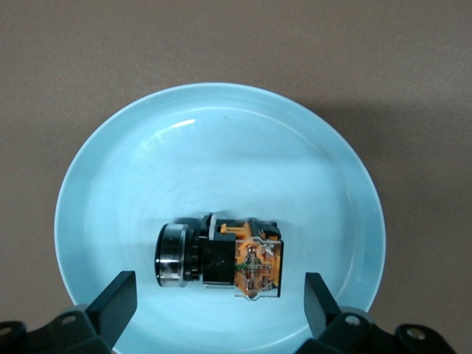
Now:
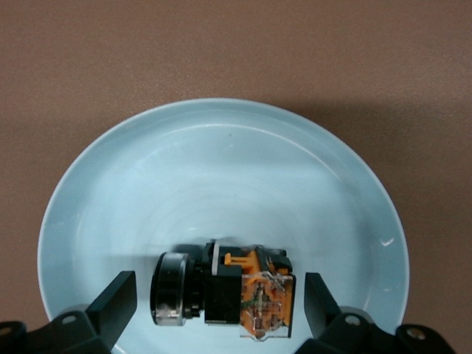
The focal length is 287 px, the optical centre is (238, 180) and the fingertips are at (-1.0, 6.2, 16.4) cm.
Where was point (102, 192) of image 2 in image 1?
[109, 171]
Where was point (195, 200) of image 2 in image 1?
[194, 177]
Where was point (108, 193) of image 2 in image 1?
[116, 172]
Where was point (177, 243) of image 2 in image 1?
[178, 216]
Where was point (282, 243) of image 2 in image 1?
[274, 216]
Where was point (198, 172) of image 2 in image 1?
[198, 151]
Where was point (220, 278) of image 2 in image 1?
[216, 243]
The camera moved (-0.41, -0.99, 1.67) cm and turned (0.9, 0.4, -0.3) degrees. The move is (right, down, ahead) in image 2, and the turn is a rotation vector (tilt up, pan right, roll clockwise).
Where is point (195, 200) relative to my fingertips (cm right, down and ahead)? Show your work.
In image 1: (194, 177)
Lens distortion: small
Without the rotation = (194, 177) rotated by (-0.9, -0.4, 0.3) degrees = (192, 181)
Parallax in y = 181 - 200 = -19 px
Pixels from centre = 181 - 180 = 1 px
Depth = (focal length · move down - pixels from centre · move ahead) / parallax = (287 · (-0.99) - 1 · 1.67) / (-19) = (-284.13 - 1.67) / (-19) = -285.8 / (-19) = 15.0 cm
Right of the camera = (x - centre x) · depth / focal length = (195 - 238) · 15.0 / 287 = -2.2 cm
Down from the camera = (y - centre y) · depth / focal length = (200 - 180) · 15.0 / 287 = 1.0 cm
From the fingertips = (right, down, depth) - fingertips = (-2.2, 1.0, 15.0) - (-1.0, 6.2, 16.4) = (-1.2, -5.2, -1.4) cm
Is that point where the fingertips would close? no
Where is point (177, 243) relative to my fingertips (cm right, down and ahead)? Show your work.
In image 1: (178, 216)
Lens distortion: small
Without the rotation = (178, 216) rotated by (-0.9, -0.4, 0.3) degrees = (176, 220)
Parallax in y = 220 - 243 = -23 px
Pixels from centre = 220 - 180 = 40 px
Depth = (focal length · move down - pixels from centre · move ahead) / parallax = (287 · (-0.99) - 40 · 1.67) / (-23) = (-284.13 - 66.8) / (-23) = -350.93 / (-23) = 15.3 cm
Right of the camera = (x - centre x) · depth / focal length = (177 - 238) · 15.3 / 287 = -3.3 cm
Down from the camera = (y - centre y) · depth / focal length = (243 - 180) · 15.3 / 287 = 3.4 cm
From the fingertips = (right, down, depth) - fingertips = (-3.3, 3.4, 15.3) - (-1.0, 6.2, 16.4) = (-2.3, -2.8, -1.1) cm
Is that point where the fingertips would close? no
